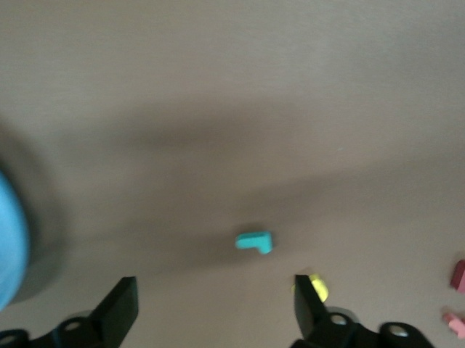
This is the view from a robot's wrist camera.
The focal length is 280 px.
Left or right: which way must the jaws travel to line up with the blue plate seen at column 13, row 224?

Pretty sure it's left.

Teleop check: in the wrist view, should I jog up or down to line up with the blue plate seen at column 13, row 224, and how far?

2.4 cm up.

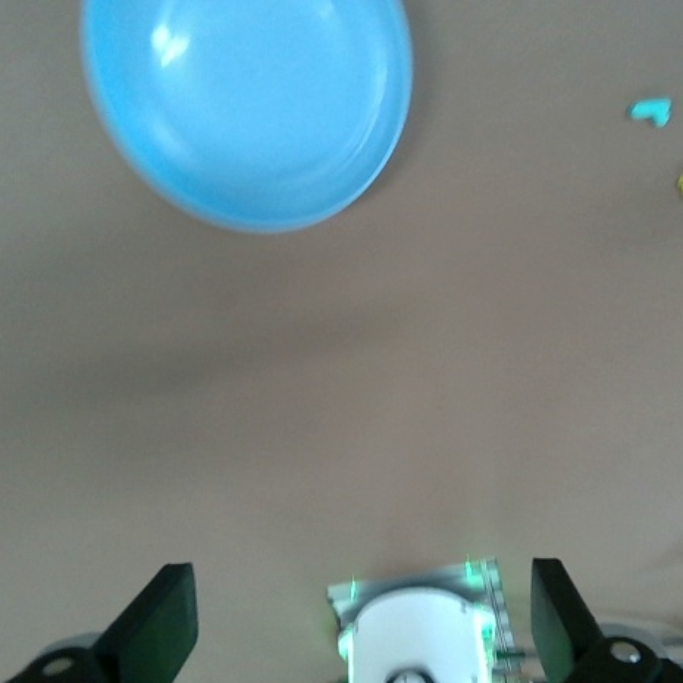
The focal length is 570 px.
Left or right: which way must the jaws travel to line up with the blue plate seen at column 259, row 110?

Pretty sure it's left.

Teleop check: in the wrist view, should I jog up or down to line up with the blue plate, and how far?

20.9 cm up.

